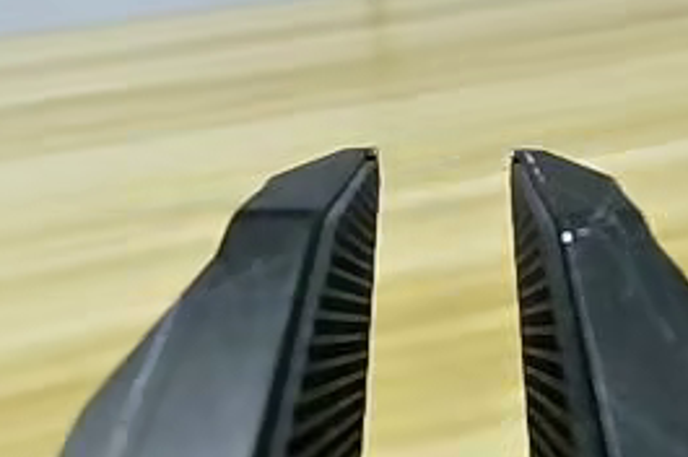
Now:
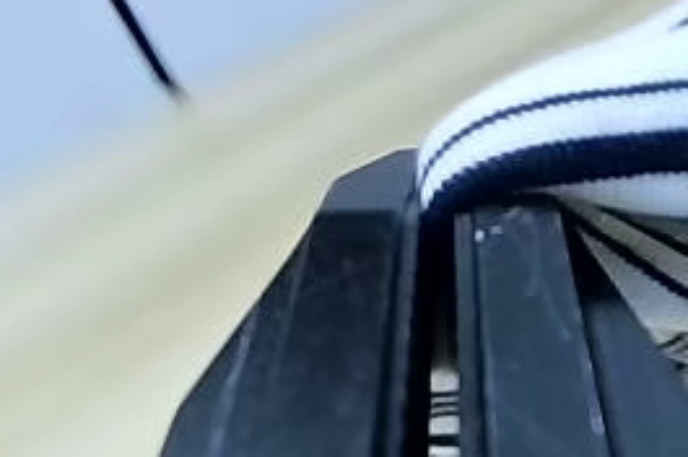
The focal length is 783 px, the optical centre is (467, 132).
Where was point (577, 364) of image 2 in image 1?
on the gripper
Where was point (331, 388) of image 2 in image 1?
on the gripper
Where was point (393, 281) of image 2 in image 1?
on the gripper
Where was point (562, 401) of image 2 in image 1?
on the gripper
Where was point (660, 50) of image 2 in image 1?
moved
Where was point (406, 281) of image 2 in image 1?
on the gripper
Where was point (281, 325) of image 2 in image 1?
on the gripper
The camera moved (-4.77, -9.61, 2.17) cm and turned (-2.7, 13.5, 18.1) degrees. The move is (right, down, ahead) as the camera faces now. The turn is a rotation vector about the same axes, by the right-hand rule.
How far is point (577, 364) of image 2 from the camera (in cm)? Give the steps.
Match in image 1: it moves with the camera, so can't triangulate
Estimated depth ~ 6.1 cm
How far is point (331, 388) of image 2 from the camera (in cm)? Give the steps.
Match in image 1: it moves with the camera, so can't triangulate
Estimated depth ~ 5.9 cm
